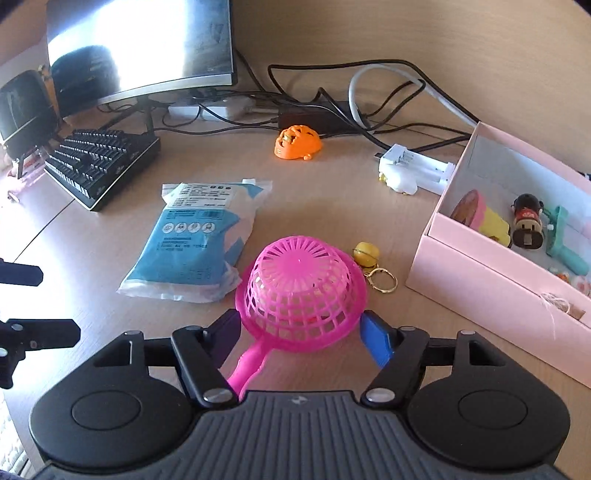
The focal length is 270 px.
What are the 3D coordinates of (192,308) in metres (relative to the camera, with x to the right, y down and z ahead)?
(-0.076, 0.043, 0.184)

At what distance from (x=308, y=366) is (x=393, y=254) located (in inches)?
4.15

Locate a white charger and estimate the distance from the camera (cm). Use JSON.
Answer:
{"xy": [414, 170], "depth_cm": 25.8}

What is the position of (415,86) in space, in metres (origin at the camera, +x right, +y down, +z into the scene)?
(0.156, -0.216, 0.297)

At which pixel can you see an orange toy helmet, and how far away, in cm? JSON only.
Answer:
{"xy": [297, 142], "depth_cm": 29.5}

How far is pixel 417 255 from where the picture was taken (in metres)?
0.158

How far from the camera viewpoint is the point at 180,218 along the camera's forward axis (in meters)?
0.182

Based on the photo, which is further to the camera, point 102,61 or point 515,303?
point 102,61

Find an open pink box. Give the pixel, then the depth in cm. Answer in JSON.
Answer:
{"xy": [480, 281], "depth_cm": 12.7}

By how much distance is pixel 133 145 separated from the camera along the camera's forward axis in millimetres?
304

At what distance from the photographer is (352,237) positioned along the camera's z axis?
218 millimetres

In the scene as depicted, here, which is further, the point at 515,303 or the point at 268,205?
the point at 268,205

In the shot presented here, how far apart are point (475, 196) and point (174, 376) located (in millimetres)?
230

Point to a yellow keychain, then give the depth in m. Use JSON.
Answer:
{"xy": [369, 259], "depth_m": 0.190}

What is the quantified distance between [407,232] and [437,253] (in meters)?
0.077

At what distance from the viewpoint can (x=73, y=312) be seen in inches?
7.21

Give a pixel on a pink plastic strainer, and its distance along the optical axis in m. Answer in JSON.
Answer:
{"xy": [301, 292], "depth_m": 0.125}

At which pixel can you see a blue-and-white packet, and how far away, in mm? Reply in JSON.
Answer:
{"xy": [196, 240], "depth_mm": 171}

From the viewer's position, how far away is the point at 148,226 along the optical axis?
25.0cm

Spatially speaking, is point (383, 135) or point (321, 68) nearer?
point (321, 68)

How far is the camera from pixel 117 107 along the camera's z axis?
491 mm

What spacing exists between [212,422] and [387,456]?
35 millimetres

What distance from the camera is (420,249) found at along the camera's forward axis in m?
0.152
